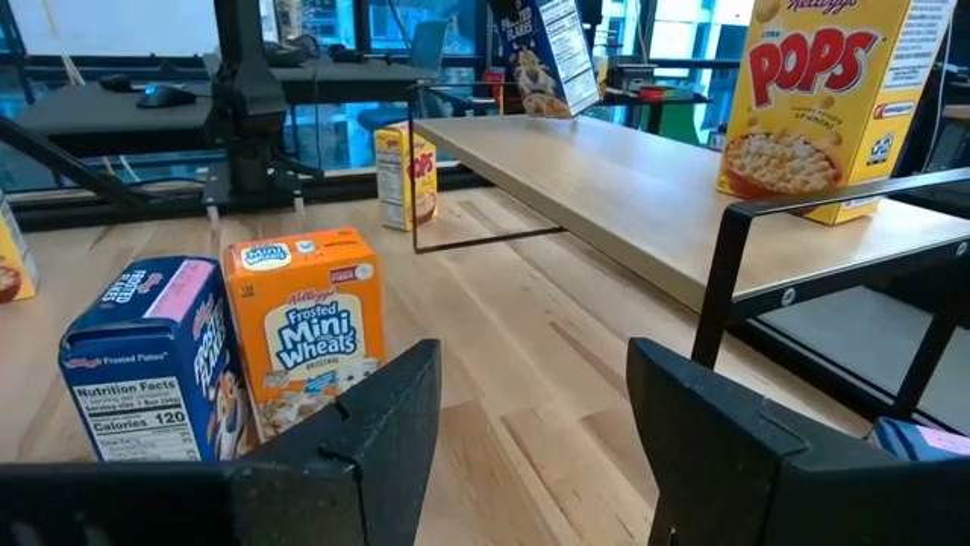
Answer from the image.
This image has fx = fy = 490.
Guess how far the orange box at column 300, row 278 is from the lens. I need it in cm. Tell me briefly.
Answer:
Estimated at 24.9 cm.
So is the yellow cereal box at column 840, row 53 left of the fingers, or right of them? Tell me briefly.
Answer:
Right, as far as I can tell.
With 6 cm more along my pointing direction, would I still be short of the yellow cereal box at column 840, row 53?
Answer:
Yes
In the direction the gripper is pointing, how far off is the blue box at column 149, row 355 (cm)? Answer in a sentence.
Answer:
That'd be 7.2 cm.
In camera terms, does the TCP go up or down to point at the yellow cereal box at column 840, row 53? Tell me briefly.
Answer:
Up.
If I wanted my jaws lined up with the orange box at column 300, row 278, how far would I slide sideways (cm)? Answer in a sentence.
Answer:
I'd say 11.0 cm to the left.
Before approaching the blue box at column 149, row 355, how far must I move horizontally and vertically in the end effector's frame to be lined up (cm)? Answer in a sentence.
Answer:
The gripper should go 14.7 cm to the left and 4.1 cm down.
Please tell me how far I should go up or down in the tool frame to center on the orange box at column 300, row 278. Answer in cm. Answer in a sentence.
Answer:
It's 3.3 cm down.
